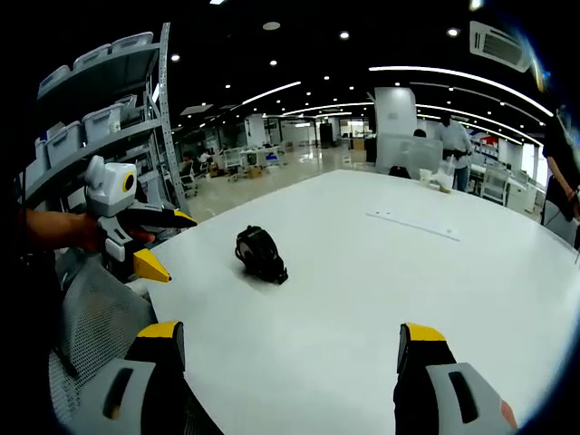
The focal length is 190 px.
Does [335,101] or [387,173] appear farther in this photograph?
[335,101]

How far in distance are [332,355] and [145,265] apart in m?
0.239

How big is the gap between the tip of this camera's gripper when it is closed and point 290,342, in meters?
0.128

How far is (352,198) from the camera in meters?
0.668

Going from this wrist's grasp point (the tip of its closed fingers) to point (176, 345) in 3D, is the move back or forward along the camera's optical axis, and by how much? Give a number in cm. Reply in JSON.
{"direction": "back", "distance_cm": 5.5}

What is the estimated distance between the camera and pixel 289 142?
5040 mm

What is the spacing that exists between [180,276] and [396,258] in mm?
459

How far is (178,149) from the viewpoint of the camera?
15.215 feet

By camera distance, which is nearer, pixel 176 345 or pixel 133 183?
pixel 176 345

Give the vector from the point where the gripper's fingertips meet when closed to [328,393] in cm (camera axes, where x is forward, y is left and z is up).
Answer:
(2.7, -3.5, -11.6)

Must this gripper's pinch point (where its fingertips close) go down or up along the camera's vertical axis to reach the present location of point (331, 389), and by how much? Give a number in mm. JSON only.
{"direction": "down", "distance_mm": 113}

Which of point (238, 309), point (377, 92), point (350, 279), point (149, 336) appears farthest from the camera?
point (377, 92)

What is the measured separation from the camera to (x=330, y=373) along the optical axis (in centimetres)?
17.5

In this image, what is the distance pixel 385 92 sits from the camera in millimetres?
3812

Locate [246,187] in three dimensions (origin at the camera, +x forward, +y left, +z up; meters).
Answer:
(3.875, 0.989, 0.934)

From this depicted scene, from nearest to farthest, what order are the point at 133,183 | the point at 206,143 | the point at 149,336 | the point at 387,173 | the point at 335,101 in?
the point at 149,336
the point at 133,183
the point at 387,173
the point at 335,101
the point at 206,143

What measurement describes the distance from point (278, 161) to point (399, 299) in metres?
5.129

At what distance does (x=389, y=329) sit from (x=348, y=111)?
19.720 ft

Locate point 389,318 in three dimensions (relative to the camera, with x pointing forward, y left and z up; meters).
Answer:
(0.230, -0.137, -0.124)

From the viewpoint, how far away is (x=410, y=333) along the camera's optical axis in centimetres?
7.7

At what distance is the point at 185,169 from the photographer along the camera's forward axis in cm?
418.4

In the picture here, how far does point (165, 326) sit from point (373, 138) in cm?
597.4

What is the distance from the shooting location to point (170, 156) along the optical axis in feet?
2.719

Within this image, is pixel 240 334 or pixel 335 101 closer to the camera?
pixel 240 334

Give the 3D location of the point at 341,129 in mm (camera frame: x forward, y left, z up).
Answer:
(4995, -1427, 3044)

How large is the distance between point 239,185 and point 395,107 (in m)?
4.680

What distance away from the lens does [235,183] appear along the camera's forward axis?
4290 millimetres
